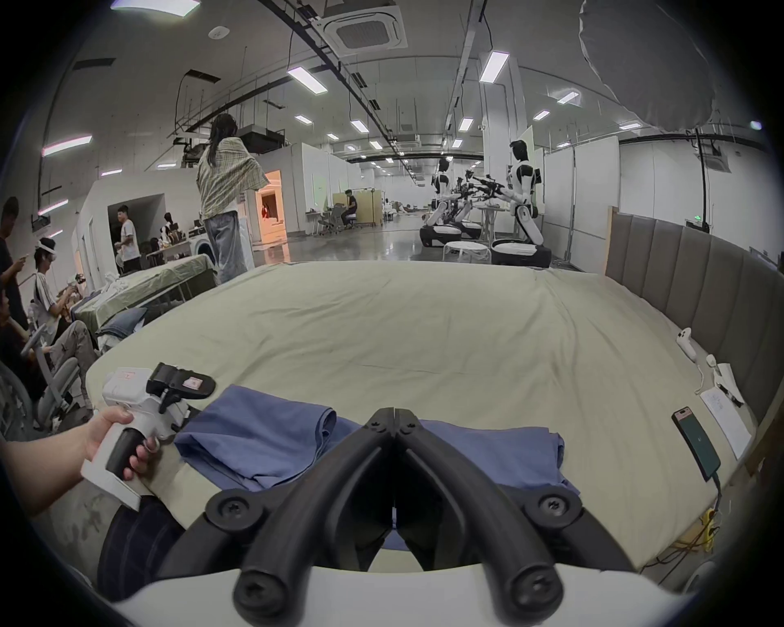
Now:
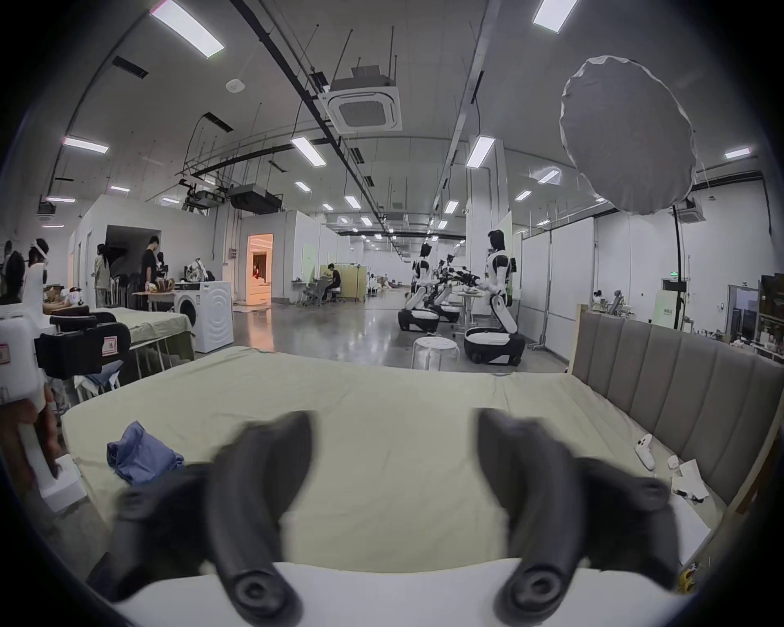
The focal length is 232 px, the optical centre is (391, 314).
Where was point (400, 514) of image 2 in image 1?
[480, 372]
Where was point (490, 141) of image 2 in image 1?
[504, 57]
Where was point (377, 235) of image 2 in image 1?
[389, 159]
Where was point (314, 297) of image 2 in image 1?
[330, 225]
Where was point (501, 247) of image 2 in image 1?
[524, 158]
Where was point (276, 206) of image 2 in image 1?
[279, 142]
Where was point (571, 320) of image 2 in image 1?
[596, 236]
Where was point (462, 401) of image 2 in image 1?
[508, 284]
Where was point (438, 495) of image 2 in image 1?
[512, 353]
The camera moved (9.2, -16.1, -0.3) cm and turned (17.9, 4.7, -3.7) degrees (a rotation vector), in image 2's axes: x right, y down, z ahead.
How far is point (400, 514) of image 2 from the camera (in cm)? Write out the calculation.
Match in image 1: (480, 372)
Lens distortion: too large to triangulate
Estimated depth ≈ 32.9 cm
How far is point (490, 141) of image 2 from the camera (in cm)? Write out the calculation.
Match in image 1: (504, 57)
Lens distortion: too large to triangulate
Estimated depth ≈ 301.9 cm
